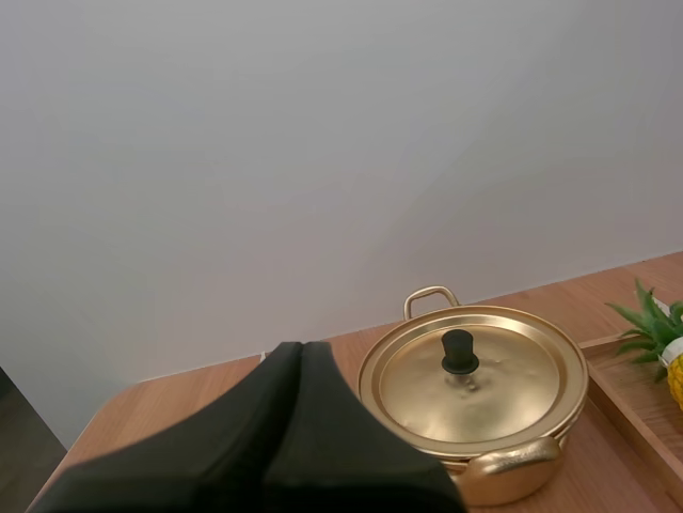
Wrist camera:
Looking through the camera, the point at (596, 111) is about 44.9 centimeters away.
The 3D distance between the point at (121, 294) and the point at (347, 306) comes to 28.0 centimeters.
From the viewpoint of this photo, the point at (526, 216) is 49.2 centimeters away.
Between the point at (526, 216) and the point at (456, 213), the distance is 8.6 centimeters.
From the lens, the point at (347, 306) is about 52.8 centimeters away.
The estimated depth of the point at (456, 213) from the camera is 48.6 centimeters.
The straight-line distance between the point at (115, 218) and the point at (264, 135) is 19.7 centimeters.
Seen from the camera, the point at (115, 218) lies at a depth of 47.0 centimeters.
